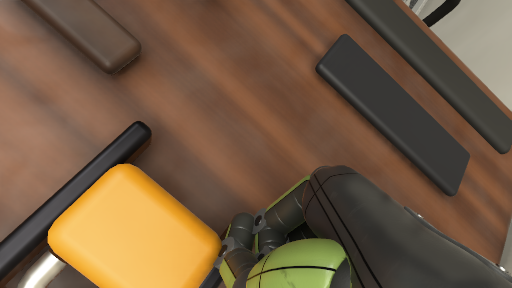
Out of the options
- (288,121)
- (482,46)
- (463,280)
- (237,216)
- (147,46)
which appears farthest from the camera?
(482,46)

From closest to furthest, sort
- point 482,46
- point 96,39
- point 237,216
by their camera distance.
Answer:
point 237,216
point 96,39
point 482,46

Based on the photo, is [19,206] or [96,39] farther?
[96,39]

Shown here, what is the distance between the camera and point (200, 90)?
237 millimetres

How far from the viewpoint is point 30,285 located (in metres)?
0.136

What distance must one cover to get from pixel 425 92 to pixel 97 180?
0.333 metres

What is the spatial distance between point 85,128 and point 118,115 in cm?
2.3

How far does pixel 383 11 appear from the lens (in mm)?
327

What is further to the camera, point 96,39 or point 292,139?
point 292,139

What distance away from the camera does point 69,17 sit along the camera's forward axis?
0.197 metres

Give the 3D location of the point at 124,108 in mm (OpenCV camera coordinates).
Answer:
(-94, -25, 213)

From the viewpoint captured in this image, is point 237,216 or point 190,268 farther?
point 237,216

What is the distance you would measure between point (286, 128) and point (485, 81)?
1.759 ft

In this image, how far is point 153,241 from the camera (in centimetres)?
14.1

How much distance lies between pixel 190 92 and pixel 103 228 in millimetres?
128

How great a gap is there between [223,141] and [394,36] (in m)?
0.230

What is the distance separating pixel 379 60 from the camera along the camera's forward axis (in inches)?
12.55

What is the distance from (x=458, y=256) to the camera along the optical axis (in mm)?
74

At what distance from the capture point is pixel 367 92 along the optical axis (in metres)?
0.284

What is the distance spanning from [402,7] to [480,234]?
268mm

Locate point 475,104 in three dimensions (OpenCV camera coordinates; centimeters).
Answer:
(25.2, -4.5, 34.1)

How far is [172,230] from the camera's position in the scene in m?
0.145

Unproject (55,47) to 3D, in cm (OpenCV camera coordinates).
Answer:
(-14.0, -6.8, 20.8)
